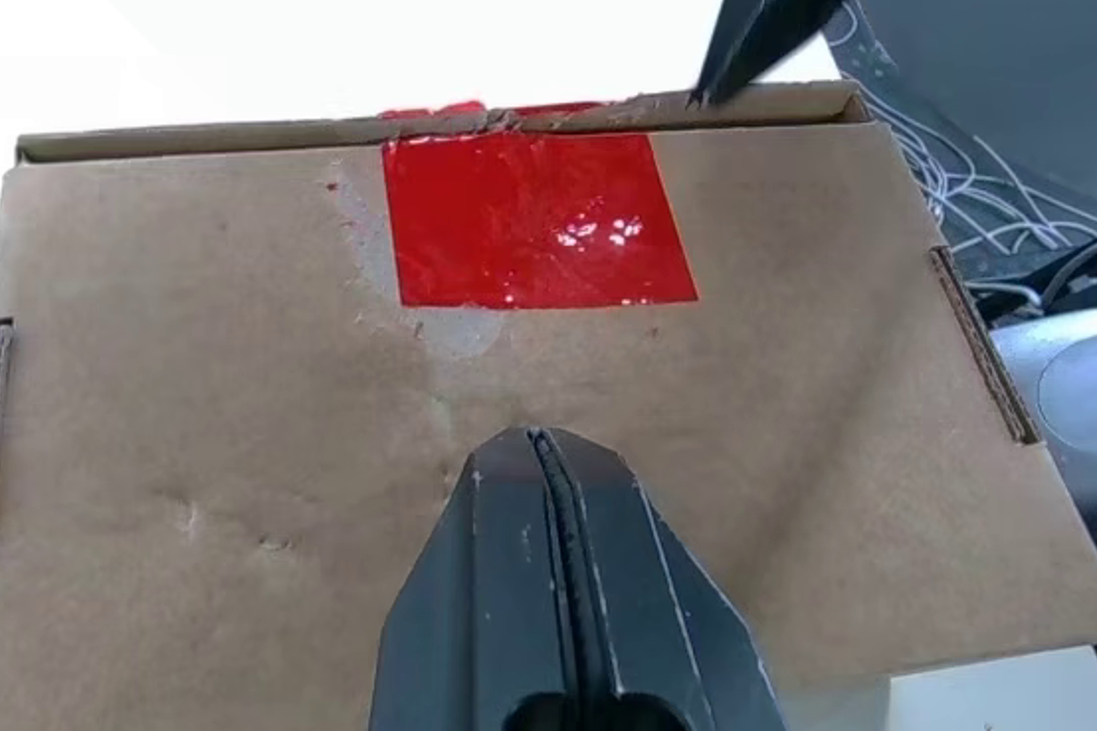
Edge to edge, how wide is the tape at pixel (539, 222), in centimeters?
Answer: Approximately 4.2 centimeters.
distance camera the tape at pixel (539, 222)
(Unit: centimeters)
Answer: The camera is 11.5 centimeters from the tape at pixel (539, 222).
